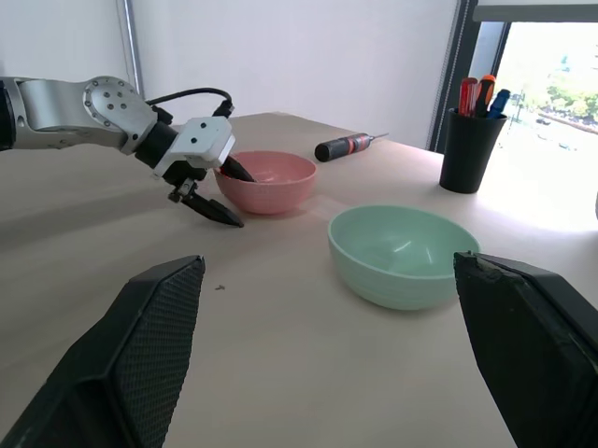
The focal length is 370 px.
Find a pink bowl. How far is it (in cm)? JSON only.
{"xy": [275, 200], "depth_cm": 42.4}
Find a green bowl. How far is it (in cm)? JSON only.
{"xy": [391, 251], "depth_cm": 37.5}
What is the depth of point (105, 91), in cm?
33.8
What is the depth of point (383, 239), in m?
0.379
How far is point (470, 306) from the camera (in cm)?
9.1
